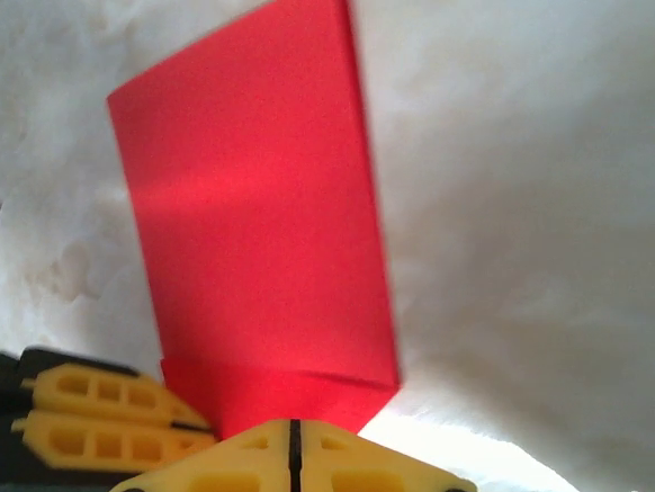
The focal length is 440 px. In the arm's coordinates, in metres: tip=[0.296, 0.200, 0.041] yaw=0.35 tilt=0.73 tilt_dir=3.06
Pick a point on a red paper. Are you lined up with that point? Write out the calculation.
Red paper: at (241, 132)
Spot straight below the gripper: (371, 393)
Error right in the image ≈ -0.045 m
Error up in the image ≈ 0.071 m
Image right, in the arm's axes = (cos(yaw), sin(yaw)) = (cos(0.35), sin(0.35)) = (0.939, 0.343)
Image up, in the arm's axes = (-sin(yaw), cos(yaw)) = (-0.343, 0.939)
Move = error right × image right + error up × image up = -0.045 × (0.939, 0.343) + 0.071 × (-0.343, 0.939) = (-0.067, 0.051) m
New position = tip + move = (0.296, 0.200) + (-0.067, 0.051) = (0.229, 0.251) m
Length of the move = √((-0.067)² + 0.051²) = 0.084 m
Lined up (within 0.02 m)? 0.084 ≥ 0.02, so no
